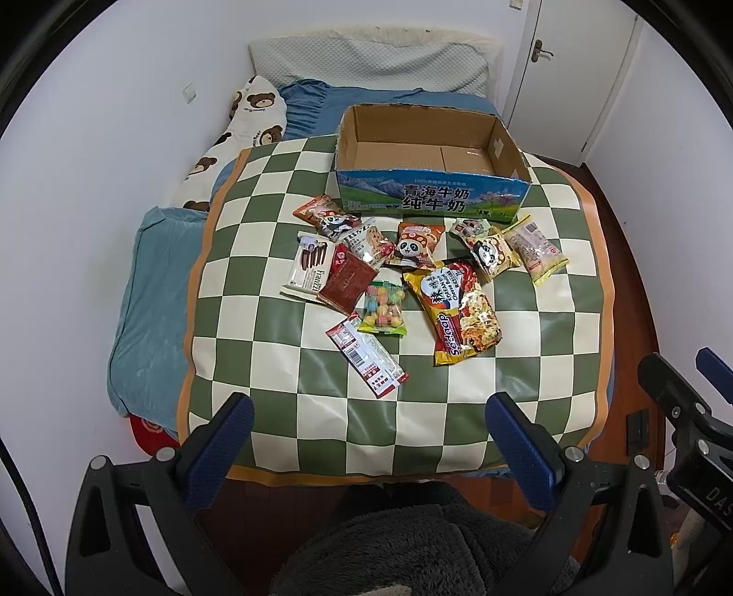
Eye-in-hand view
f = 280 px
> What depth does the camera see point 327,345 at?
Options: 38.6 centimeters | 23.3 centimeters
38.6 centimeters
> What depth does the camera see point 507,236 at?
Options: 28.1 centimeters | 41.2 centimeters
41.2 centimeters
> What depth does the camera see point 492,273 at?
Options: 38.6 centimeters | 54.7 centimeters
38.6 centimeters
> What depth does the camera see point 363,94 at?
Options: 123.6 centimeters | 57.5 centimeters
123.6 centimeters
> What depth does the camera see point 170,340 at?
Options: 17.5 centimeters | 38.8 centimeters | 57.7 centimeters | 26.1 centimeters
57.7 centimeters
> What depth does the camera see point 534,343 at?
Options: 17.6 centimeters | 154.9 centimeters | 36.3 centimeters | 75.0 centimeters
36.3 centimeters
